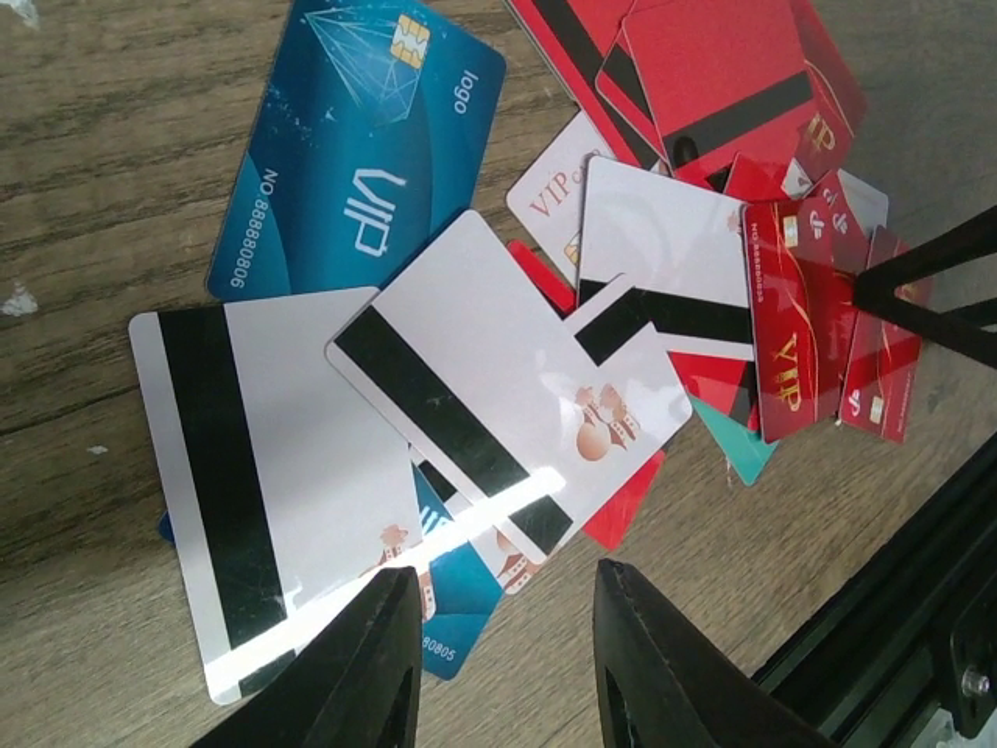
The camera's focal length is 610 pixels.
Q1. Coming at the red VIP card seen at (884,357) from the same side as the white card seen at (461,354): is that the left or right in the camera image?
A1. left

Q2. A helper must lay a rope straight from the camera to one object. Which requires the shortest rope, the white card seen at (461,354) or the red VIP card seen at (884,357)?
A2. the white card

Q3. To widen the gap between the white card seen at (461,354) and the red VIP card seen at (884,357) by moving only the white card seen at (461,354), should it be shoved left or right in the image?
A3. left

